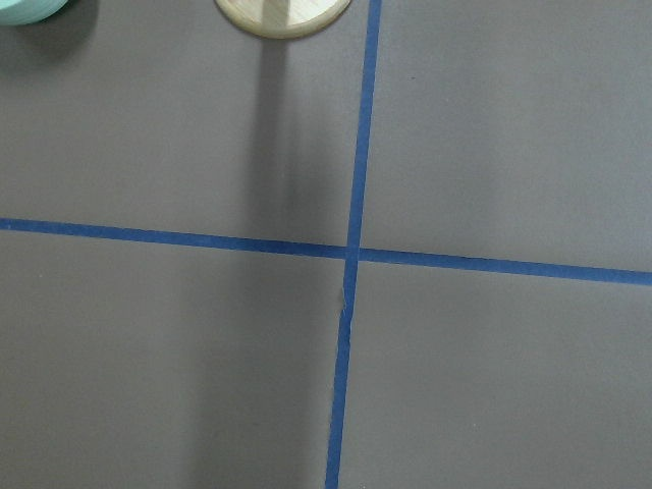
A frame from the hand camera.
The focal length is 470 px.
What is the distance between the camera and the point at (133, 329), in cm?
approx. 37.9cm
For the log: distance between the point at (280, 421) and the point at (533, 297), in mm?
approx. 218mm
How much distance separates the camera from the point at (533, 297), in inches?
approx. 14.4in
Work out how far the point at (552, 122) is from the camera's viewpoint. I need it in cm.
approx. 37.8cm
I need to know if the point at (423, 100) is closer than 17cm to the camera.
no
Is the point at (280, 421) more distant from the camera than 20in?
no
